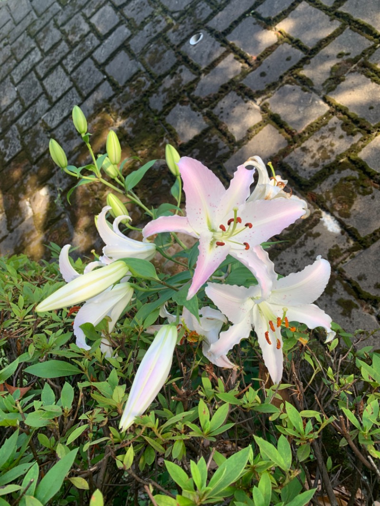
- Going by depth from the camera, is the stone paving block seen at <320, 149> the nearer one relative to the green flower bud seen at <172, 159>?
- No.
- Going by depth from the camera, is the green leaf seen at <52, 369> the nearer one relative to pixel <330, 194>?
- Yes.
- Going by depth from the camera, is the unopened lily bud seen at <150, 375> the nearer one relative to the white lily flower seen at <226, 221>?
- Yes.
